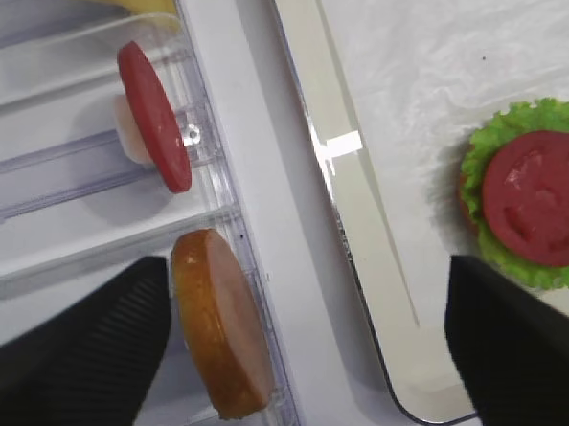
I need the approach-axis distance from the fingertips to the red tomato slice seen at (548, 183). It's 15.8 cm.
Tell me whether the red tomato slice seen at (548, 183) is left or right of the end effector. The answer is right.
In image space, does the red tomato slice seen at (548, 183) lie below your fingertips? No.
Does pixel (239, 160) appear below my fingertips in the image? No.
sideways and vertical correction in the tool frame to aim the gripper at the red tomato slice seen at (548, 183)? Move 14.4 cm right and 3.5 cm down.
